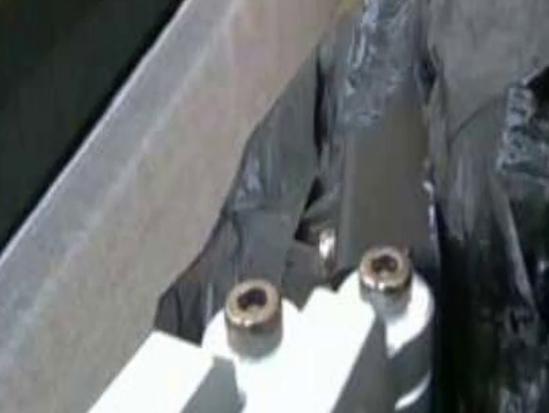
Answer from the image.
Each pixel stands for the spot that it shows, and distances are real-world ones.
point (336, 390) ↔ point (121, 340) distance: 19 in
larger camera distance point (112, 33) or point (336, 390): Point (112, 33)
point (48, 3) distance from point (112, 33): 3 in
camera proximity point (48, 331) vs point (121, 340): Point (48, 331)
sensor-to-point (48, 3) distance: 19 in
camera distance difference point (207, 72) vs point (33, 94): 5 in
est. distance point (207, 72) to point (48, 331): 9 in
